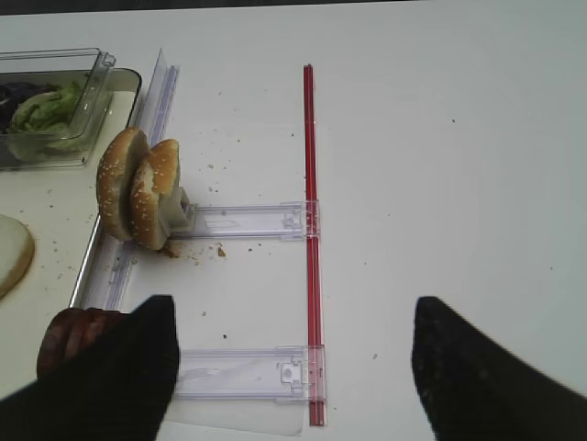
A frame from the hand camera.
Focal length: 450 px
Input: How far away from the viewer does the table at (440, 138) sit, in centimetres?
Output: Approximately 46.7 centimetres.
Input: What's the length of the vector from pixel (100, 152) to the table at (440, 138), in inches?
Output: Straight line: 13.9 inches.
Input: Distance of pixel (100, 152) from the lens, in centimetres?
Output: 46.7 centimetres, roughly.
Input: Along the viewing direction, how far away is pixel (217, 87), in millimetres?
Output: Maybe 528 millimetres.
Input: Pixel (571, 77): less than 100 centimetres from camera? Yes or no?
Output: Yes
